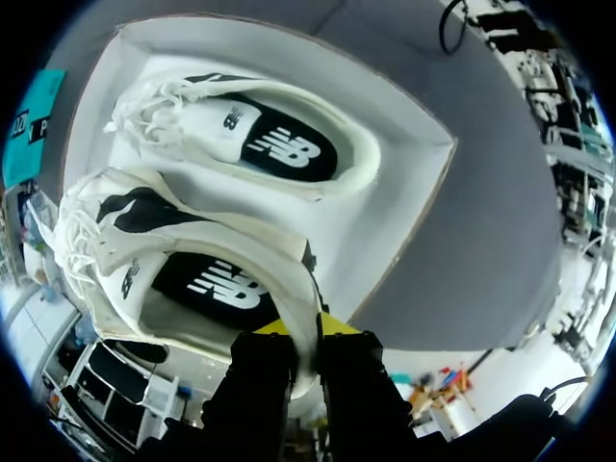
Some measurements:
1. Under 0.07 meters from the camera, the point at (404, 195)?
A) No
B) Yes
A
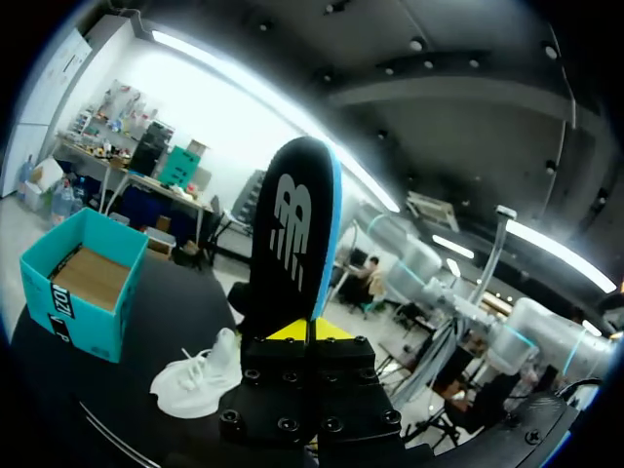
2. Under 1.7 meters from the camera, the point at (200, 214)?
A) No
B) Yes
A
